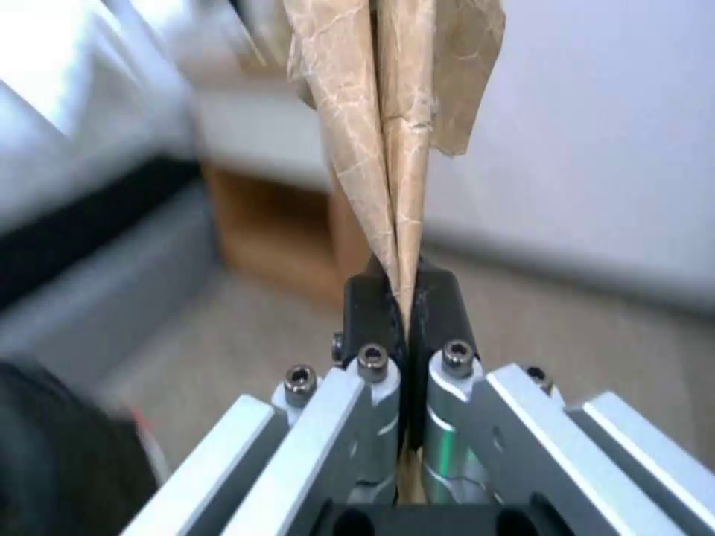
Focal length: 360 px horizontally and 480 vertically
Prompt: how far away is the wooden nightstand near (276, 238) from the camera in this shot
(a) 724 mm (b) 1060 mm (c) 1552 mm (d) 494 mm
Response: b

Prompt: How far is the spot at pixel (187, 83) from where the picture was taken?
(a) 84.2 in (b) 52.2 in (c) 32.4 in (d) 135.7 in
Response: c

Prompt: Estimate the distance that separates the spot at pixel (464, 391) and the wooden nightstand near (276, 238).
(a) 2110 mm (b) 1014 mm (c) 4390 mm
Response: b

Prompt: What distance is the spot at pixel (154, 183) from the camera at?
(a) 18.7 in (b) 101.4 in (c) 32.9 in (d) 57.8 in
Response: c

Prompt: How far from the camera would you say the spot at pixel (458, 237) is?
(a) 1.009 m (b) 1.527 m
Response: a

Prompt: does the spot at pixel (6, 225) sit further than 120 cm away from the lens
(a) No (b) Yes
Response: a

